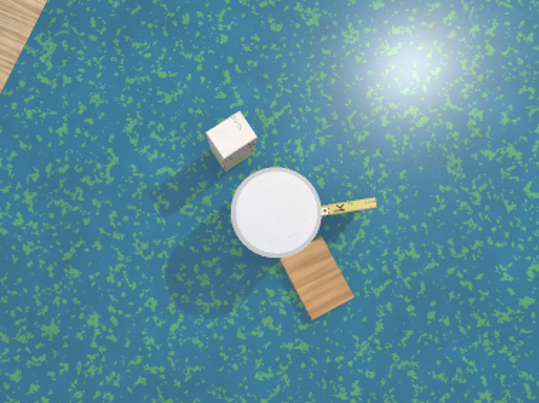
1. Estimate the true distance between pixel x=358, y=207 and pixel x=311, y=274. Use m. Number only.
0.09
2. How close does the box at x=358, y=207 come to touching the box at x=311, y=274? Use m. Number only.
0.02
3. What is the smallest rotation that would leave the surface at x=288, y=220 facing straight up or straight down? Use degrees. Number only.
0
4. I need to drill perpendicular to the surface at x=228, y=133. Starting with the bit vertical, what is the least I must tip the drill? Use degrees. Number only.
0
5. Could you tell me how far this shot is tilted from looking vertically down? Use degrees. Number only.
5
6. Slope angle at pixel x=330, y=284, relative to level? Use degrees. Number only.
0
